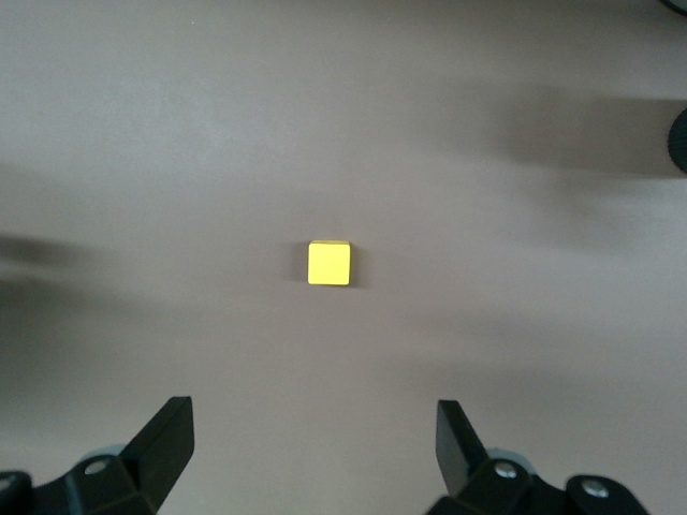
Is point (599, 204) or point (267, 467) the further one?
point (267, 467)

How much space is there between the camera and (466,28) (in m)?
0.500

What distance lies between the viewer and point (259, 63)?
513mm

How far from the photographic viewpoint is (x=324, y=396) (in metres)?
0.571

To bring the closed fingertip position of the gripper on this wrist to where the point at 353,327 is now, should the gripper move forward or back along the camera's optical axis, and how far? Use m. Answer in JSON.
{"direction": "forward", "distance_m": 0.392}

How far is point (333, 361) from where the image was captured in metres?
0.564

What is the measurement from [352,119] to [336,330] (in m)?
0.274

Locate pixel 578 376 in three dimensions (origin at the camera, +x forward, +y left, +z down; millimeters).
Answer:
(555, -312, 158)

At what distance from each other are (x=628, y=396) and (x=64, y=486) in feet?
2.147

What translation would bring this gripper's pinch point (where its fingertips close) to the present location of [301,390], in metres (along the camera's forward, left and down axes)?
(0.407, 0.051, 0.120)

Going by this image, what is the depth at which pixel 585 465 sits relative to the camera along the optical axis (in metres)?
0.572

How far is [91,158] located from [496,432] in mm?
655

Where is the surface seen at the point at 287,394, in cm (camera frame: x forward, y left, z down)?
(57.2, 8.2, 18.7)

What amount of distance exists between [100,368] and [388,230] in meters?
0.443

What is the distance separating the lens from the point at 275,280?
551 millimetres

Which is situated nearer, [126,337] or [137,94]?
[137,94]

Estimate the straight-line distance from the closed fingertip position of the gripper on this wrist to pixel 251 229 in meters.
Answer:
0.407

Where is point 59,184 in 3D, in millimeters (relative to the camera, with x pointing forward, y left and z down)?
(542, 378, -99)

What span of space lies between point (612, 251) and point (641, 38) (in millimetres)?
259

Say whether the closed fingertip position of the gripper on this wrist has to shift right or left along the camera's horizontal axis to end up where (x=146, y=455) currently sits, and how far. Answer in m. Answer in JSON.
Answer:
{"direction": "left", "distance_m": 0.045}

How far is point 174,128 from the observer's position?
527 mm

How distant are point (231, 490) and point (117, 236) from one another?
0.394 meters

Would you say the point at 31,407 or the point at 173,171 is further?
the point at 31,407

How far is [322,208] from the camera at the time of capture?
1.757ft

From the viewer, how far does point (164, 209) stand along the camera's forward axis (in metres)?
0.542
